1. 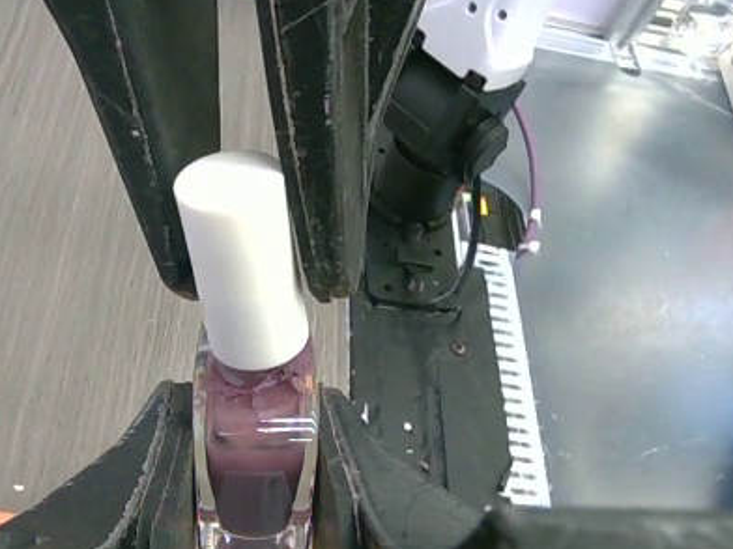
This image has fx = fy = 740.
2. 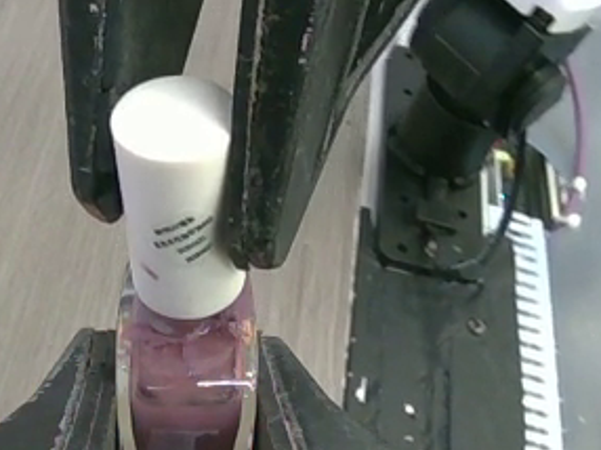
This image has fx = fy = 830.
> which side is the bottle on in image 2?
Left
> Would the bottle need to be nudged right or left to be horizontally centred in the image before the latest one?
Right
